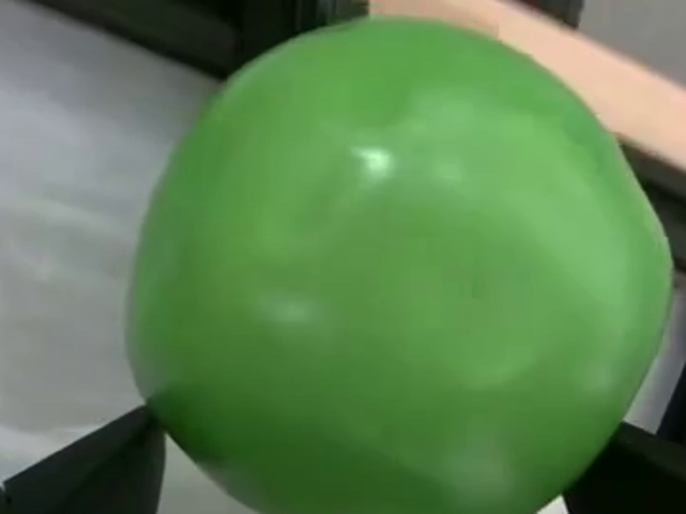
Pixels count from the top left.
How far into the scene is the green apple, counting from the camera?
Around 7.3 cm.

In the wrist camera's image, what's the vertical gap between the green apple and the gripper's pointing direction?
Up by 3.6 cm.

